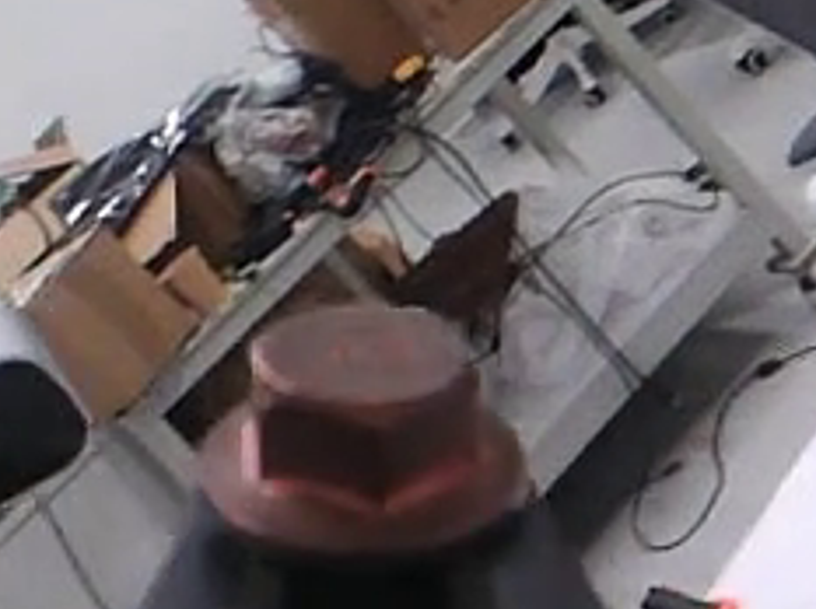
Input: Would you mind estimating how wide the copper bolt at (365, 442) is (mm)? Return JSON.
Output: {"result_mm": 18}
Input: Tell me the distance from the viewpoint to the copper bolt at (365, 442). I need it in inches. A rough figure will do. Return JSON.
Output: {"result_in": 4}
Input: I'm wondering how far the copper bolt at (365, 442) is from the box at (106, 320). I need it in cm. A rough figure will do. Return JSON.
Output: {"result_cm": 230}
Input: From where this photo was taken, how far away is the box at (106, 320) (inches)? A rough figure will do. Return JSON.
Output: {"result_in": 93}
